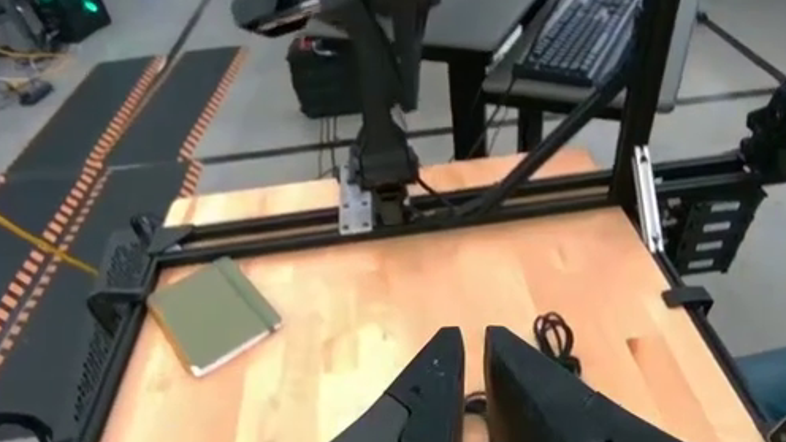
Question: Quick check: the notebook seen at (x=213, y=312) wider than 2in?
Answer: yep

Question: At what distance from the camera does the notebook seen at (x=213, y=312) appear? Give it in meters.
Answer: 0.70m

